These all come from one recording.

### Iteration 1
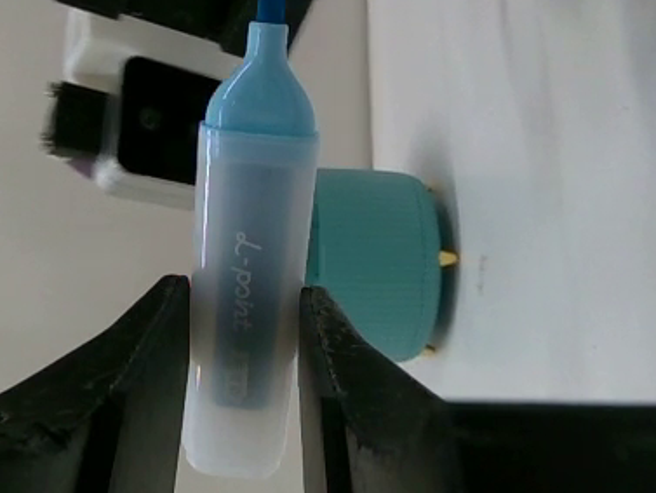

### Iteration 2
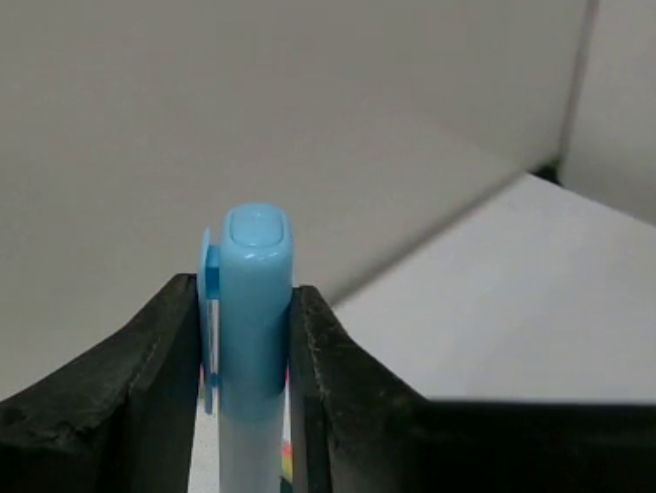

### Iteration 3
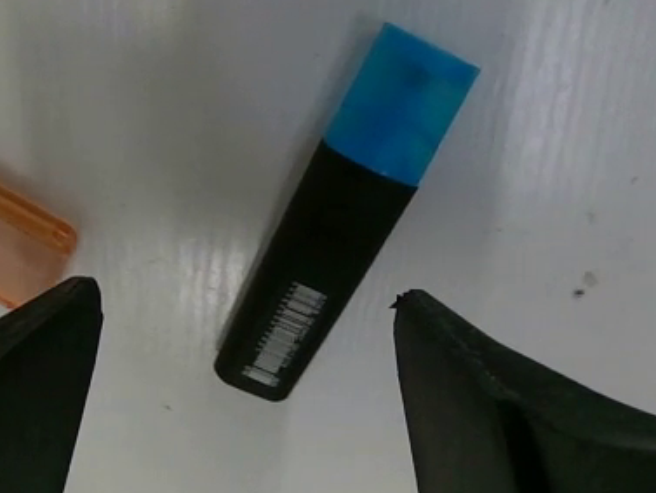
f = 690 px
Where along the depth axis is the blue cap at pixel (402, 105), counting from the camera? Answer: 16.2 centimetres.
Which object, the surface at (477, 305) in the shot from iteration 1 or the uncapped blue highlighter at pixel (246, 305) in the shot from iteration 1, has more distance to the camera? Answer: The surface at (477, 305) in the shot from iteration 1.
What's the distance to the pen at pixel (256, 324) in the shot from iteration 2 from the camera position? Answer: 13.2 centimetres.
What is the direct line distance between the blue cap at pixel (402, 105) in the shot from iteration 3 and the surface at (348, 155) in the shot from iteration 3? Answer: 1.7 centimetres.
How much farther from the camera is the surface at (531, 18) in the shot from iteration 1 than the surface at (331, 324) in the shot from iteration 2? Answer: 24.5 centimetres.
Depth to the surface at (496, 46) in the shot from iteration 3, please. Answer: 17.5 centimetres.
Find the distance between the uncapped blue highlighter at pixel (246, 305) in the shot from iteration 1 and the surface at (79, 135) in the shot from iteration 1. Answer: 10.3 centimetres.
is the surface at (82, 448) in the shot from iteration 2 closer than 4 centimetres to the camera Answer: Nope.
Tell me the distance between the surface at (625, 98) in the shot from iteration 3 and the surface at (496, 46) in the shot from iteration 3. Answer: 3.8 centimetres.
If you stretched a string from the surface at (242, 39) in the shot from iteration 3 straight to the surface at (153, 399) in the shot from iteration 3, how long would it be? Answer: 10.8 centimetres.
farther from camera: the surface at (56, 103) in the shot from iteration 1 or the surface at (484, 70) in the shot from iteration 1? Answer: The surface at (484, 70) in the shot from iteration 1.
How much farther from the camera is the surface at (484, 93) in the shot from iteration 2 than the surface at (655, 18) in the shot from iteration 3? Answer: 46.8 centimetres.
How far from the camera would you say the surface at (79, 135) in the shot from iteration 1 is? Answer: 21.0 centimetres.
